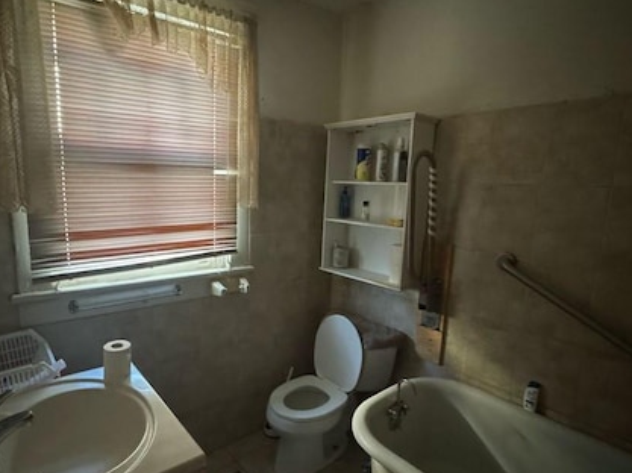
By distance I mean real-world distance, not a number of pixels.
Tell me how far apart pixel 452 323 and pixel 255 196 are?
1225 mm

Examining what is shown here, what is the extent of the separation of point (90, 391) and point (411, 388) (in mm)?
1423

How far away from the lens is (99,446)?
1.26 m

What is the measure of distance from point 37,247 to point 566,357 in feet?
7.42

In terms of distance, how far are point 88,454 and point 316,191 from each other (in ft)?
5.72

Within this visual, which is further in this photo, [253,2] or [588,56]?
[253,2]

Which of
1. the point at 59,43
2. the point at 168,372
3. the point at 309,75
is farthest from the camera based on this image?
the point at 309,75

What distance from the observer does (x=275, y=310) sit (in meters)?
2.33

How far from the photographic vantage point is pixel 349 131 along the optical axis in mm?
2367

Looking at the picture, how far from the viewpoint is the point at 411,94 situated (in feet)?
7.06

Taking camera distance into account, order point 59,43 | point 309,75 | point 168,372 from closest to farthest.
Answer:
point 59,43, point 168,372, point 309,75

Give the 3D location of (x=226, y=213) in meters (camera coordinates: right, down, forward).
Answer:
(-0.50, -0.12, 2.10)

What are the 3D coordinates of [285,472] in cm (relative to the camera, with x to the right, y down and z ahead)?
(-17, 127, 201)

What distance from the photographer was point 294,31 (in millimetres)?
2236

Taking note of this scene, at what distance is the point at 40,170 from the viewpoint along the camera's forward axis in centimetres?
144

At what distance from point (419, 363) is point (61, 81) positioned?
85.6 inches

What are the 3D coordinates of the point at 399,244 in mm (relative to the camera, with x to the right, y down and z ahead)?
(439, 51, 2092)

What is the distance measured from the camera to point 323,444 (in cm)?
214

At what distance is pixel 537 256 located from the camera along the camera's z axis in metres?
1.73

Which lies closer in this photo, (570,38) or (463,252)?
(570,38)

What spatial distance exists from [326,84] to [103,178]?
55.9 inches

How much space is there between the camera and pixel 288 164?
2.28 metres

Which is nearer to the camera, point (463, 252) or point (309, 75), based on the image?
point (463, 252)
